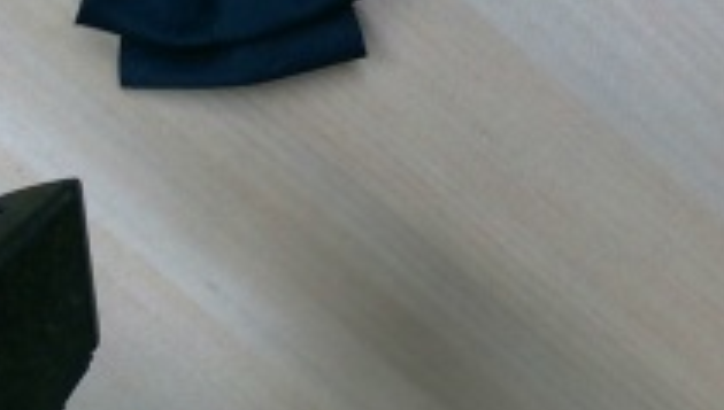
Prompt: How far from the camera would you say the spot at pixel (315, 22) is, in mm? Roughly is fine.
Response: 144

Prompt: Where along the depth axis is the spot at pixel (456, 329), counting from the camera, in mm? Roughly is fine.
Response: 155

Prompt: How far is the spot at pixel (98, 177) from where the picture was taken, in mm? Roughly is fine.
Response: 151

